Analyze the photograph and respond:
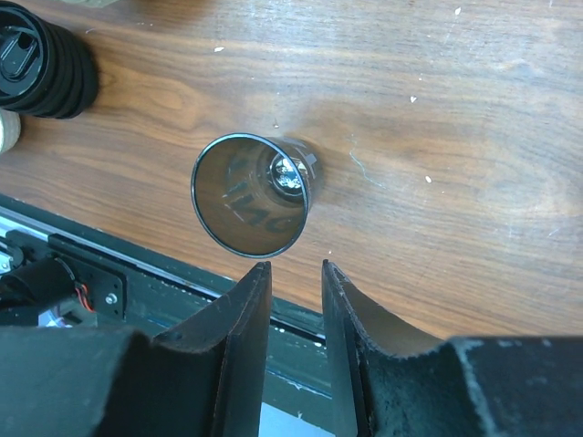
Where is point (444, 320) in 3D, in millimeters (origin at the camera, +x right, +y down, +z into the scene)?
(141, 94, 325)

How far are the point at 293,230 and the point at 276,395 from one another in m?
0.260

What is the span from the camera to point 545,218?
0.270 m

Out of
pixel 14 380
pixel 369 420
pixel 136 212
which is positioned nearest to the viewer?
pixel 14 380

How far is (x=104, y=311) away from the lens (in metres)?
0.474

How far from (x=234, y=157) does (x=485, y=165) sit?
19.4 cm

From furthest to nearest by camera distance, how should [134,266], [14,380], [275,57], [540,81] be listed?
[134,266], [275,57], [540,81], [14,380]

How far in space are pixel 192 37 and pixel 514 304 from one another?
366 millimetres

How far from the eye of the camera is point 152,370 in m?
0.038

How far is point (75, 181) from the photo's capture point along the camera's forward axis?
1.418 feet

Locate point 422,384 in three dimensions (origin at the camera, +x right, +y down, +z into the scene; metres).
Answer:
(0.014, 0.018, 0.038)

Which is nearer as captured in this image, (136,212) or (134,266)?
(136,212)

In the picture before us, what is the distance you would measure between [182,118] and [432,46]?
0.232 meters

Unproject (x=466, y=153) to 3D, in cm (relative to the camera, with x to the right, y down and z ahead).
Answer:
(13.6, -5.0, 27.6)

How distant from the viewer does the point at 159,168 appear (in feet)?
1.257

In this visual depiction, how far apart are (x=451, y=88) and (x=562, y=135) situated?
0.085 metres

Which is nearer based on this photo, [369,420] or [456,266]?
[369,420]

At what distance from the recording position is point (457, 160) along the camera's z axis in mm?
279

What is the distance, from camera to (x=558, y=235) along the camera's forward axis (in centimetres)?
27.1

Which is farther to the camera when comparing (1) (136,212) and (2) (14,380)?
(1) (136,212)

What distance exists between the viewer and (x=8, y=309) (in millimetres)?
379

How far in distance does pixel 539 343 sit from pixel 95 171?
462 millimetres

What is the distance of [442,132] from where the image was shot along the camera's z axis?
27.7 cm
